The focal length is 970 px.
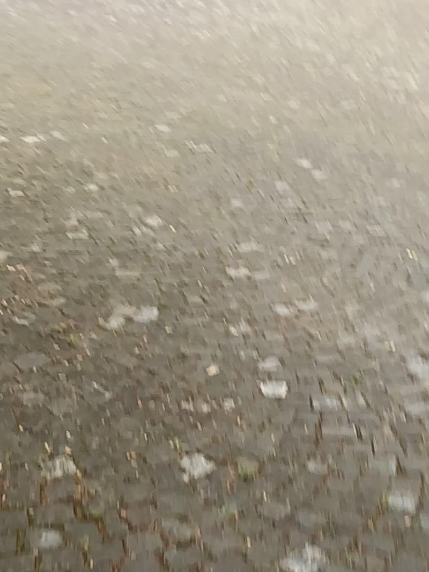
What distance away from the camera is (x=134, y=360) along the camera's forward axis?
3.53 meters

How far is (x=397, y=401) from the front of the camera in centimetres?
328

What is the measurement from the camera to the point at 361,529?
2.64m

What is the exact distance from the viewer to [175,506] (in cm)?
273

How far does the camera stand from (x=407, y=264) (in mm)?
4521

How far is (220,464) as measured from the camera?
2.92 meters

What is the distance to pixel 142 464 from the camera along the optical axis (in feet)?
9.56

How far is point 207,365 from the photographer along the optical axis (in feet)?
11.5
